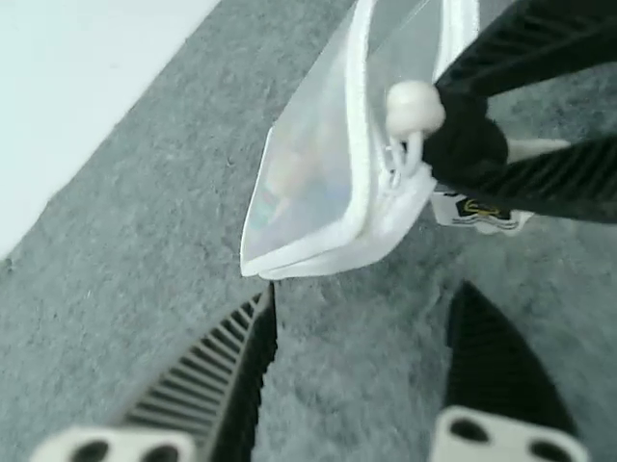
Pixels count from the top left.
the white bead at column 415, row 107 further than 2.4 inches from cam
True or false?
true
the surface at column 177, row 389 further than 5.1 inches from cam
True or false?
false
the surface at column 33, row 397 further than 11 inches from cam
True or false?
true
the surface at column 396, row 204 further than 7 inches from cam
True or false?
false
the surface at column 509, row 364 further than 5.5 inches from cam
True or false?
false
the surface at column 564, row 282 further than 14 inches from cam
True or false?
false
